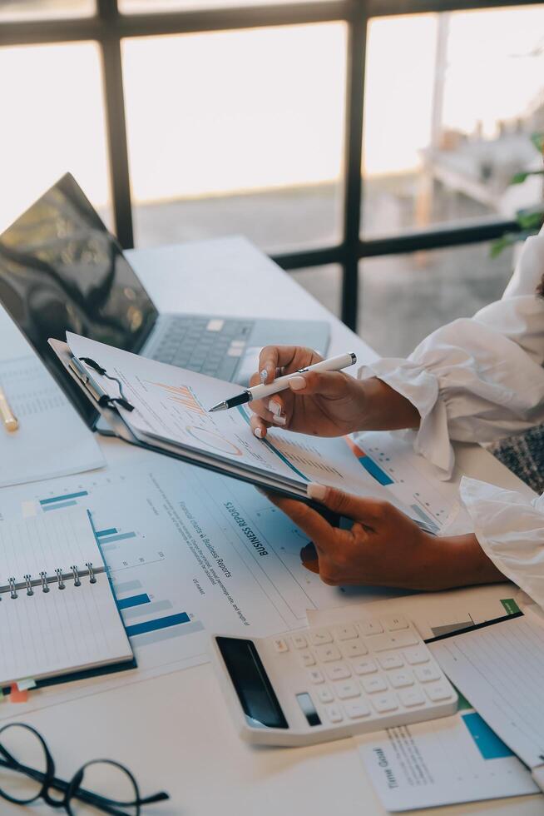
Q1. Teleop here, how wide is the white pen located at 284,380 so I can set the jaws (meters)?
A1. 0.010 m

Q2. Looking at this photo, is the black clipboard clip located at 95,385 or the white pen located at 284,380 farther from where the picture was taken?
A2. the white pen

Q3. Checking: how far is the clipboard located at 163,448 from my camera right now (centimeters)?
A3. 87.9 cm

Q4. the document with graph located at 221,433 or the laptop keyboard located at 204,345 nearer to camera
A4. the document with graph

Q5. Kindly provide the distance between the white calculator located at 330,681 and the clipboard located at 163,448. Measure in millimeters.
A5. 199 mm

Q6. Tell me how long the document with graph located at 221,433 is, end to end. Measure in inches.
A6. 11.8 in

